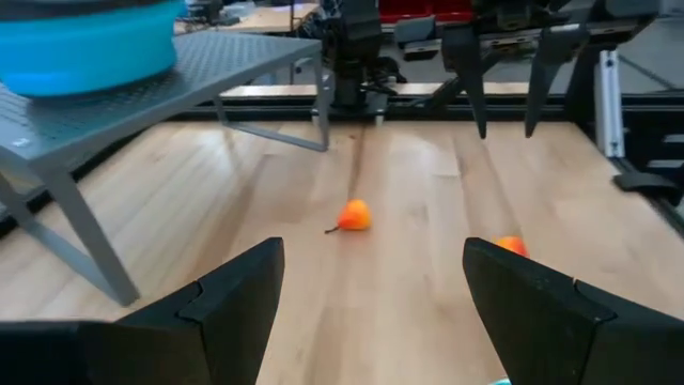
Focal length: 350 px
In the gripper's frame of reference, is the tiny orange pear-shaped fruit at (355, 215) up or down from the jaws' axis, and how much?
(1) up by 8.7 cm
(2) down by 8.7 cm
2
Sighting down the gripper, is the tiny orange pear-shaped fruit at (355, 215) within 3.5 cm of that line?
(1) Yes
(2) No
2
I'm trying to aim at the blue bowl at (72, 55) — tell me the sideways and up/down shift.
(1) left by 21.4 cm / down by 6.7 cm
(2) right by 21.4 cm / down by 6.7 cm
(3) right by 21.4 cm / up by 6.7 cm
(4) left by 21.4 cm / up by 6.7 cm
4
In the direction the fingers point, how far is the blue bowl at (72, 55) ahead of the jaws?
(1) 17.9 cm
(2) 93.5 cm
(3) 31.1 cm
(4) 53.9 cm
1
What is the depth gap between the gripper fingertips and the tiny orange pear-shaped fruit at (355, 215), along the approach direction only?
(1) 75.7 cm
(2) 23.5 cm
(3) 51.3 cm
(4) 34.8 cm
2
